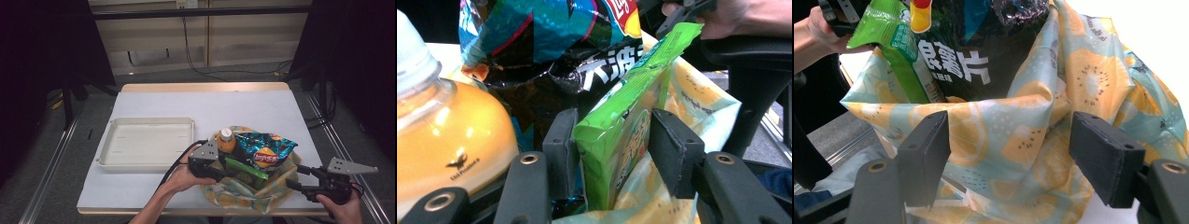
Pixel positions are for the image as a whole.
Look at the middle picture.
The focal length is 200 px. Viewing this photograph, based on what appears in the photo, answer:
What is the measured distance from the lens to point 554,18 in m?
0.10

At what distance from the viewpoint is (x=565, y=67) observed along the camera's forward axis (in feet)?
0.40

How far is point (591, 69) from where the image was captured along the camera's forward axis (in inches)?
5.05

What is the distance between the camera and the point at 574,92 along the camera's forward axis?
122mm

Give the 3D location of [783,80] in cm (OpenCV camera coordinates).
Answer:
(31.2, -5.1, 33.0)

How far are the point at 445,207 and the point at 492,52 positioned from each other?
0.275 feet

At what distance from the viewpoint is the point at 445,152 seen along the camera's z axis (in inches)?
2.58

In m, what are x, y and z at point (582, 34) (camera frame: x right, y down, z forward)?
(-0.006, -0.043, 0.114)

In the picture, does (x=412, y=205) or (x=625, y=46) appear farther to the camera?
(x=625, y=46)

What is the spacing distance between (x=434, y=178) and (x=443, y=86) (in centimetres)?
3.1

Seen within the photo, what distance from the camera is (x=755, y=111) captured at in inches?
14.86

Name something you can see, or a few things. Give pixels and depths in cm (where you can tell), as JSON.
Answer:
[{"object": "chip bag", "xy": [551, 51], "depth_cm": 11.5}, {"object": "orange drink bottle", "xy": [448, 135], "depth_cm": 6.7}, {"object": "green snack packet", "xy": [630, 121]}]

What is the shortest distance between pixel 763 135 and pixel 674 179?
54.12 inches

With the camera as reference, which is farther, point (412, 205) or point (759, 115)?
point (759, 115)

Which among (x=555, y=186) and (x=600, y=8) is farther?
(x=600, y=8)

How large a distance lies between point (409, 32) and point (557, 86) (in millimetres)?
71

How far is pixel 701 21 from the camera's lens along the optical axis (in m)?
0.27

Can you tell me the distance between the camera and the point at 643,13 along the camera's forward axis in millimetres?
264
